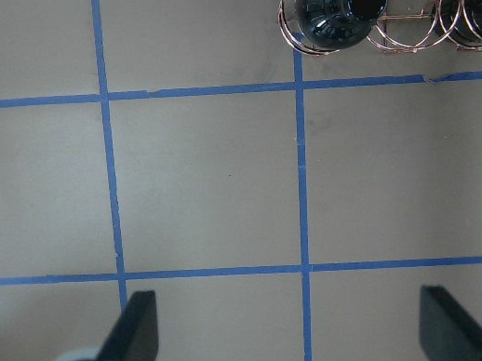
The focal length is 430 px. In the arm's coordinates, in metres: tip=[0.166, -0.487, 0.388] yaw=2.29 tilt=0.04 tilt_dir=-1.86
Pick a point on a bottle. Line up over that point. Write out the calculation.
Bottle: pixel (354, 7)
Spot straight below the gripper: (270, 160)
Offset right in the picture ≈ 0.053 m
Offset up in the picture ≈ 0.130 m
Picture right, in the arm's axes = (cos(yaw), sin(yaw)) = (cos(2.29), sin(2.29)) = (-0.659, 0.752)
Picture up, in the arm's axes = (-sin(yaw), cos(yaw)) = (-0.752, -0.659)
Move = offset right * picture right + offset up * picture up = 0.053 * (-0.659, 0.752) + 0.130 * (-0.752, -0.659) = (-0.133, -0.046) m
New position = tip + move = (0.166, -0.487) + (-0.133, -0.046) = (0.033, -0.533) m
Length of the move = sqrt((-0.133)^2 + (-0.046)^2) = 0.141 m
Lined up to begin with (within 0.02 m)? 0.141 >= 0.02, so no
